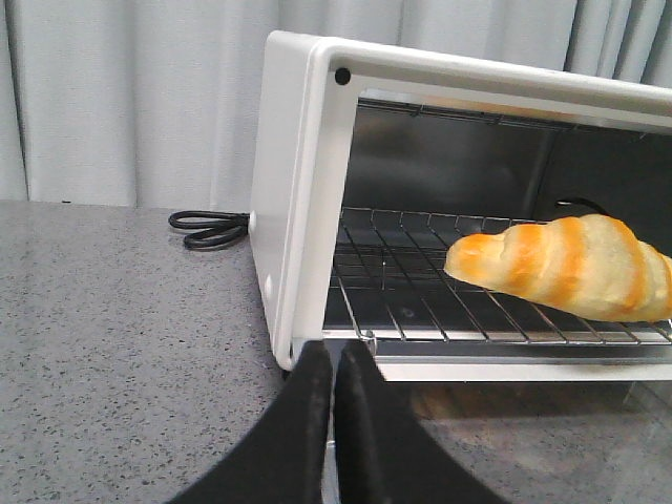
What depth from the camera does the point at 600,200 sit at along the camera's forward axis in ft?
1.59

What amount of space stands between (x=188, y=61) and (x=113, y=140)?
0.377ft

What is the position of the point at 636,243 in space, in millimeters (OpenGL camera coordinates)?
(172, -7, -299)

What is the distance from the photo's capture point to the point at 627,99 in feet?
0.92

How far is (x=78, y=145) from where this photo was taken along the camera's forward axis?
21.41 inches

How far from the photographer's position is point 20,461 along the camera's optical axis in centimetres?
24.5

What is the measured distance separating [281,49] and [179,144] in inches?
11.75

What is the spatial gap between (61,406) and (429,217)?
343mm

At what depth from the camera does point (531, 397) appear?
342mm

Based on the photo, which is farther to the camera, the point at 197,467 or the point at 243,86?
the point at 243,86

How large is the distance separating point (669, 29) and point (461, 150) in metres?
0.42

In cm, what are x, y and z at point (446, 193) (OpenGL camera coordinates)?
(11.5, 3.9, -54.0)

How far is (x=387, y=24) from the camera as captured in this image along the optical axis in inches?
24.20

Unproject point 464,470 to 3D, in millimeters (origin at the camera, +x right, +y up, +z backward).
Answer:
(16, -31, -67)

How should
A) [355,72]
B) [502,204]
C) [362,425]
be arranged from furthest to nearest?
1. [502,204]
2. [355,72]
3. [362,425]

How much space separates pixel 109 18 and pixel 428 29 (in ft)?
1.13

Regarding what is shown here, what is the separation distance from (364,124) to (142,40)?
9.90 inches

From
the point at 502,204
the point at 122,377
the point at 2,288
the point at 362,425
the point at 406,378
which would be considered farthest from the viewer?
the point at 502,204

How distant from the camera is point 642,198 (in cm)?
43.9

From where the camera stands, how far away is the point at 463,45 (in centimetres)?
61.8

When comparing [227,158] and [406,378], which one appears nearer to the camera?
[406,378]

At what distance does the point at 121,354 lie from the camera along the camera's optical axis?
331mm

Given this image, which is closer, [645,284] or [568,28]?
[645,284]
